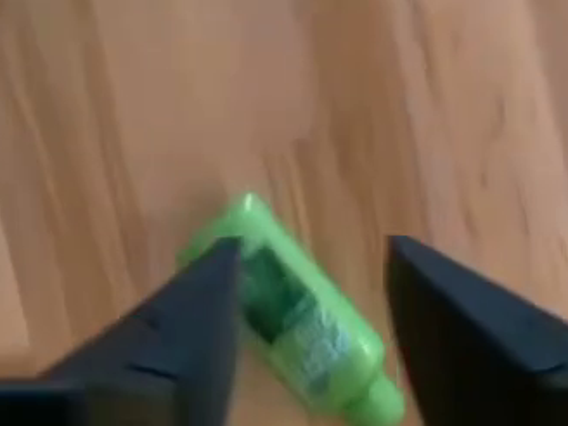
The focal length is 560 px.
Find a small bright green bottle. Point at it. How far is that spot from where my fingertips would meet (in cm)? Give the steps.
Where the fingertips would meet: at (322, 254), depth: about 10.9 cm
Small bright green bottle: at (321, 347), depth: about 19.1 cm
Ahead = object depth - fingertip depth = 19.1 - 10.9 = 8.2 cm
Right of the fingertips: about 0.7 cm
Down from the fingertips: about 4.6 cm
Straight-line distance = sqrt(ahead^2 + right^2 + down^2) = sqrt(8.2^2 + 0.7^2 + 4.6^2) = 9.4 cm
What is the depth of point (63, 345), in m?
0.214
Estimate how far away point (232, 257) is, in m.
0.092
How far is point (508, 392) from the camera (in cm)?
6.3
